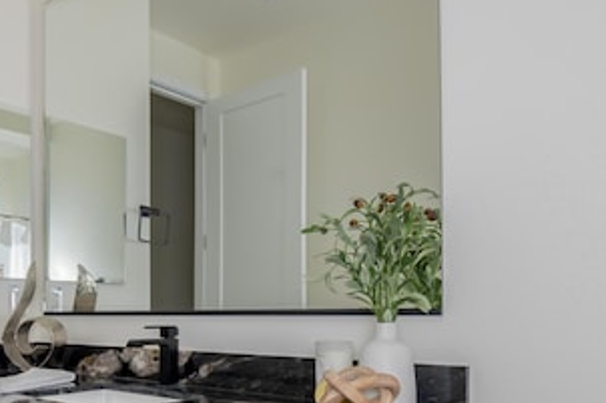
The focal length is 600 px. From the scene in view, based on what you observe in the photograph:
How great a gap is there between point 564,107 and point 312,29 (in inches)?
27.2

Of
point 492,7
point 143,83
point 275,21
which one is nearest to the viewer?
point 492,7

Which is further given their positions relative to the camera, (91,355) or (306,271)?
(91,355)

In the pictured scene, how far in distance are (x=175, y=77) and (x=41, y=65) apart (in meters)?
0.80

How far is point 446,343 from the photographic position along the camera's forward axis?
4.19 feet

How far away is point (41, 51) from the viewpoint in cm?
240

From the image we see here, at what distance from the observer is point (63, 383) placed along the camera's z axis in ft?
5.64

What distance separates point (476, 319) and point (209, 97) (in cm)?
102

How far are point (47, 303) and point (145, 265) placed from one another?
59cm

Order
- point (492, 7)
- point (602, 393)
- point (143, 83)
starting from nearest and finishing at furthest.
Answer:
point (602, 393)
point (492, 7)
point (143, 83)

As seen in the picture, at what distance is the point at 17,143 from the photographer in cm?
229

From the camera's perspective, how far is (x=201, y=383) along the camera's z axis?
1.65 meters

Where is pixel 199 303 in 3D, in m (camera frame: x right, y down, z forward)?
(-0.31, 0.31, 1.76)

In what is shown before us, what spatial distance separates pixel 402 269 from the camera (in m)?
1.30

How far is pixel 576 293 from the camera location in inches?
44.9

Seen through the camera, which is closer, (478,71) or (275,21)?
(478,71)

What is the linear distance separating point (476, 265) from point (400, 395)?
12.1 inches

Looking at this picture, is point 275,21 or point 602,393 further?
point 275,21

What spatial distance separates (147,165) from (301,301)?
31.7 inches

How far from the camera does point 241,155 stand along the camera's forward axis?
1.74 m

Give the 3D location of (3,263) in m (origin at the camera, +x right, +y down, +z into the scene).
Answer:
(-1.15, 0.24, 2.19)

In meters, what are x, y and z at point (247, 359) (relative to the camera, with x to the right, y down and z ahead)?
(-0.15, 0.43, 1.57)

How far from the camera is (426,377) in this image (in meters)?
1.26
